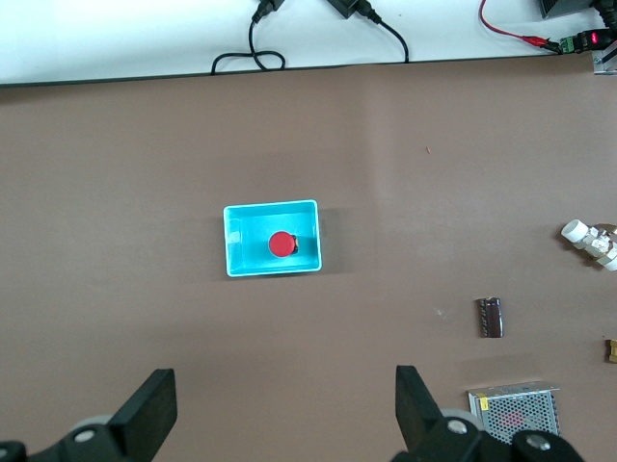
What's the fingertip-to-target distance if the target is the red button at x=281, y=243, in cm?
Approx. 39.6 centimetres.
